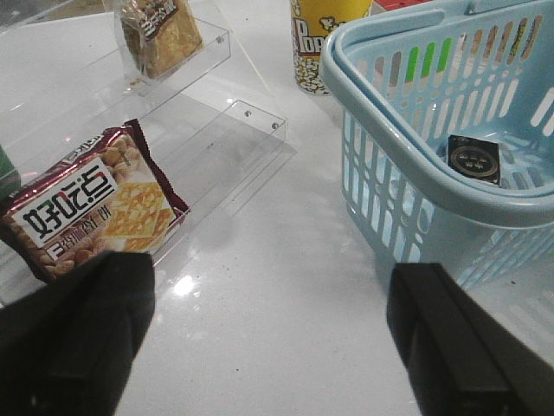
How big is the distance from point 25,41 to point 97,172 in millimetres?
527

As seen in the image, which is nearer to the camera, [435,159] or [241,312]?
[435,159]

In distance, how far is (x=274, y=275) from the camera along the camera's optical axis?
0.424 meters

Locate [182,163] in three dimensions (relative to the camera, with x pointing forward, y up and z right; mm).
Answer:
(531, 32, -119)

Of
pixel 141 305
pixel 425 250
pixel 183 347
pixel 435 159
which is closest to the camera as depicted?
pixel 141 305

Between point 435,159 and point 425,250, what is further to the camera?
point 425,250

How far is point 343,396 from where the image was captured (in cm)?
34.8

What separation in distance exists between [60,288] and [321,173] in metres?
0.440

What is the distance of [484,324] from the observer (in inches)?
3.24

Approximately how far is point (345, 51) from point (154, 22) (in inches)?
7.56

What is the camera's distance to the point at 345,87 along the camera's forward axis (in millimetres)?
317

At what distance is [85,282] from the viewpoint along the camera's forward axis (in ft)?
0.299

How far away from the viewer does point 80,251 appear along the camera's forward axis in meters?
0.366

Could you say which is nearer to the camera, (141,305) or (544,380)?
(544,380)

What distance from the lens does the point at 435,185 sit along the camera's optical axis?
9.96 inches

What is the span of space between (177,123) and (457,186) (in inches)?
16.75

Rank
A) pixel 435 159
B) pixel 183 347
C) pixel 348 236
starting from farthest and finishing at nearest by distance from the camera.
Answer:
1. pixel 348 236
2. pixel 183 347
3. pixel 435 159

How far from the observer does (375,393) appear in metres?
0.349

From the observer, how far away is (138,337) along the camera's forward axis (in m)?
0.096

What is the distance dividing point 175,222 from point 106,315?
36.8cm

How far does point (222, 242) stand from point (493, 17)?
353 mm

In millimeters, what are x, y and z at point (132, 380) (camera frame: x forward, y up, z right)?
(360, -161, -122)

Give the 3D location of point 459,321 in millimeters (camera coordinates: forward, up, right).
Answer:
(83, -26, 35)
